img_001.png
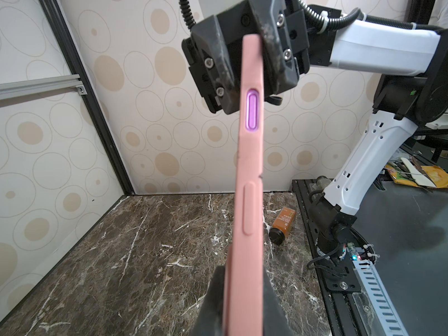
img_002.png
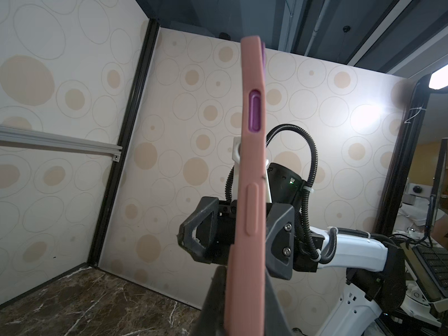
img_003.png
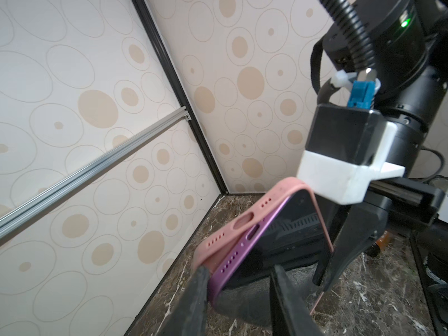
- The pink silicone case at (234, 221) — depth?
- 98 mm
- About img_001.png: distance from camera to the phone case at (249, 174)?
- 72 mm
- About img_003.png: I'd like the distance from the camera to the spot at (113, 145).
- 628 mm
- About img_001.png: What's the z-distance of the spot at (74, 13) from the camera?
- 615 mm
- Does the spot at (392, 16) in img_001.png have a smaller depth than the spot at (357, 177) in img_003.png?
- no
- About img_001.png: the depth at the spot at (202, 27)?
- 129 mm
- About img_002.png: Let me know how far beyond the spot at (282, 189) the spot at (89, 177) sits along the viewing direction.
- 449 mm
